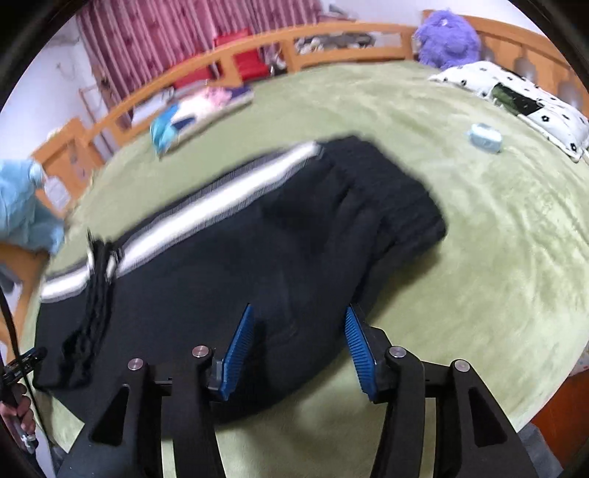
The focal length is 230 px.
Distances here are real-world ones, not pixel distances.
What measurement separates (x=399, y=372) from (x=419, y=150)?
30.6 centimetres

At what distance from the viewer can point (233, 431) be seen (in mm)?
117

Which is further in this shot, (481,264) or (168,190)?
(168,190)

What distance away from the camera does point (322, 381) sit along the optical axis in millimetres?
132

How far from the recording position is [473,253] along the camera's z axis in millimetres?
157

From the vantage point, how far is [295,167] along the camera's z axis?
19.6 cm

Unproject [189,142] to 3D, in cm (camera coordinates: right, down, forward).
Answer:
(-29.6, -29.5, 51.3)

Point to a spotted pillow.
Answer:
[522, 99]

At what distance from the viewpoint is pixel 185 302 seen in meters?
0.170

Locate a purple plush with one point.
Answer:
[445, 38]

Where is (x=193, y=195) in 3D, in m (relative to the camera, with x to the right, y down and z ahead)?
(-0.128, -0.067, 0.250)

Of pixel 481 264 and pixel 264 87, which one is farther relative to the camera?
pixel 264 87

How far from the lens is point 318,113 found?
0.423 m

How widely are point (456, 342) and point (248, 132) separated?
0.496m

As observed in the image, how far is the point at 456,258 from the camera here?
0.524ft

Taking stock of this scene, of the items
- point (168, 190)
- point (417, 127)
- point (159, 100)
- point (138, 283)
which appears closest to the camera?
point (138, 283)

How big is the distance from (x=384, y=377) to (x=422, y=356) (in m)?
0.083

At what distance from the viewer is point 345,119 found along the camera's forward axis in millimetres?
376

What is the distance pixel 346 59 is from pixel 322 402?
125.1cm
